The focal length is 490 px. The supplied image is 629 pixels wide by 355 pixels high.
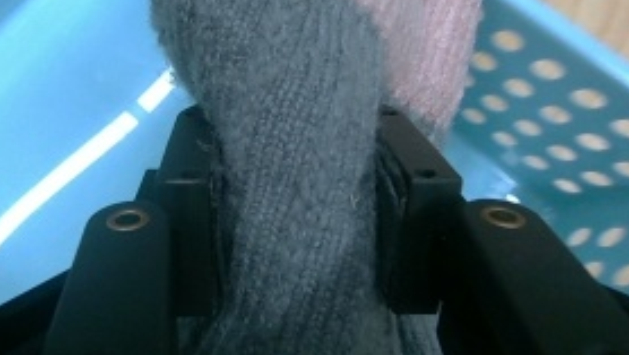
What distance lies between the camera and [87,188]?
0.197m

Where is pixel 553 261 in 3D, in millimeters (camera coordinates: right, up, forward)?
(31, -11, 70)

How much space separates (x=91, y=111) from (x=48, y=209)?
4.5 centimetres

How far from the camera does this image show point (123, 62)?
208mm

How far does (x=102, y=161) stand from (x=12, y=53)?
0.066m

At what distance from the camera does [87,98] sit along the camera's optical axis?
20.3cm

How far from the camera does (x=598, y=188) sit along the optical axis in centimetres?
19.3

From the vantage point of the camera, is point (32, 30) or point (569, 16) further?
point (569, 16)

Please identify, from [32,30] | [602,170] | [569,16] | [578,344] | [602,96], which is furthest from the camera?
[569,16]

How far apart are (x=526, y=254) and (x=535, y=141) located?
136 millimetres

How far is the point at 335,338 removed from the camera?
0.270 ft

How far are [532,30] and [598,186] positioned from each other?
0.075 m

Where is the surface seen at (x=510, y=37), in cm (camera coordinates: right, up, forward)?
(5.9, 4.3, 15.6)

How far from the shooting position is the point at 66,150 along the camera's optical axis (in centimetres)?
19.8

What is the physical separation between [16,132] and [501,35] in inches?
7.52

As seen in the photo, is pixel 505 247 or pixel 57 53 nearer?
pixel 505 247

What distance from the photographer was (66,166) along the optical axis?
19.7cm

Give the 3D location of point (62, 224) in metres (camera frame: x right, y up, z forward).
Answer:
(-0.105, -0.020, 0.193)

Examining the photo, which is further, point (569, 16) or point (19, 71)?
point (569, 16)

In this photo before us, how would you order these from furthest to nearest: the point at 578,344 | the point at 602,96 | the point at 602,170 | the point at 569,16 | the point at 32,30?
1. the point at 569,16
2. the point at 32,30
3. the point at 602,170
4. the point at 602,96
5. the point at 578,344

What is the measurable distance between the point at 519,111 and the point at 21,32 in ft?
0.687

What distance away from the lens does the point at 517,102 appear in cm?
18.1

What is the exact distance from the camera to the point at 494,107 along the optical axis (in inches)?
7.53
